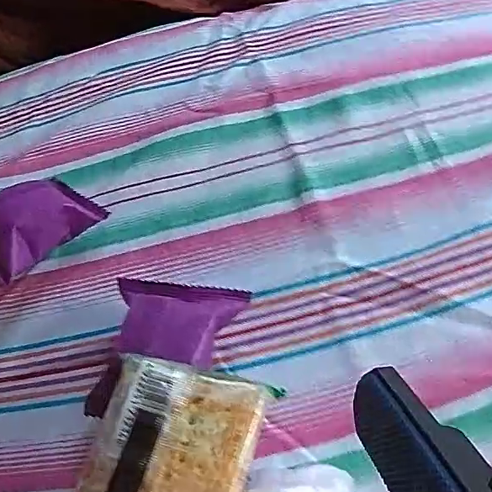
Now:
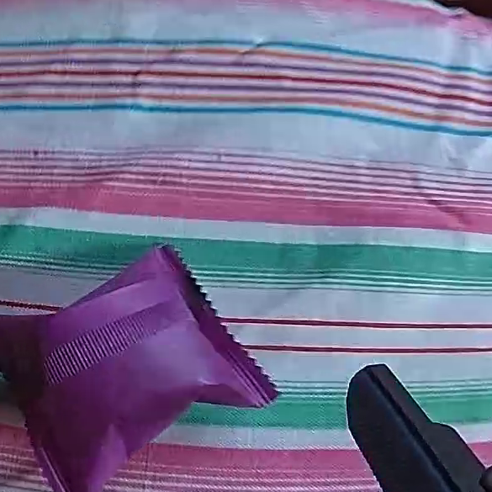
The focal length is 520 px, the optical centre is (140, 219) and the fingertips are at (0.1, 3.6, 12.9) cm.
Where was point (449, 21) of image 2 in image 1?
[212, 21]
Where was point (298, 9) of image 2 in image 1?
[115, 52]
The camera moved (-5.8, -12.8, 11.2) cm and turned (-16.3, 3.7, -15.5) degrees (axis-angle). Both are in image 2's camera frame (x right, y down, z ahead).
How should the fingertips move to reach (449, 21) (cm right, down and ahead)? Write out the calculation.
Match in image 1: (212, 21)
Lens distortion: too large to triangulate
Estimated depth: about 18.6 cm
Right of the camera: about 13.5 cm
Down from the camera: about -8.7 cm
Offset = (right, down, depth) - fingertips = (13.5, -8.7, 18.6) - (0.1, 3.6, 12.9) = (13.4, -12.3, 5.7) cm
Is that point where the fingertips would close? no
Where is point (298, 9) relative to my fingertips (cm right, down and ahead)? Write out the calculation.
Match in image 1: (115, 52)
Lens distortion: too large to triangulate
Estimated depth: about 19.0 cm
Right of the camera: about 6.3 cm
Down from the camera: about -8.4 cm
Offset = (right, down, depth) - fingertips = (6.3, -8.4, 19.0) - (0.1, 3.6, 12.9) = (6.2, -12.0, 6.1) cm
Is that point where the fingertips would close? no
